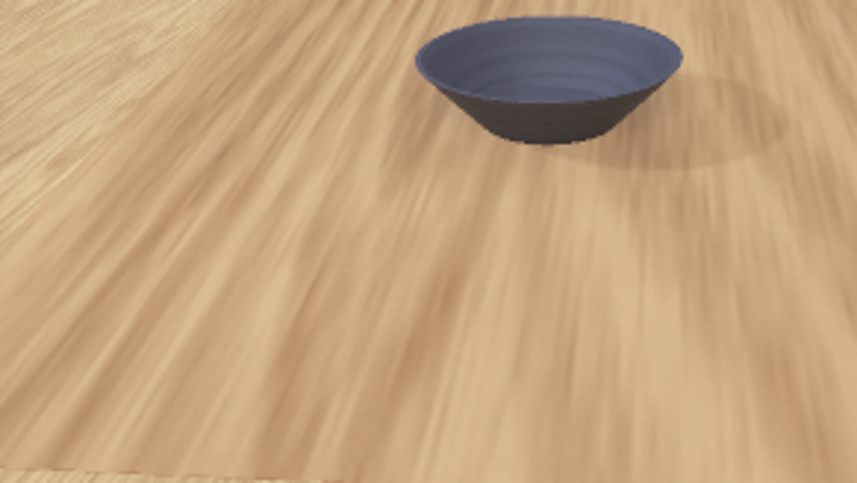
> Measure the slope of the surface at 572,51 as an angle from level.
46 deg
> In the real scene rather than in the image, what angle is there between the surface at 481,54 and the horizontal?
46 deg
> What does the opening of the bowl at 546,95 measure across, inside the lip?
8.4 cm
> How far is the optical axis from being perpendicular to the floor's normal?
26 deg
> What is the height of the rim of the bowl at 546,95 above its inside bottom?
2.0 cm
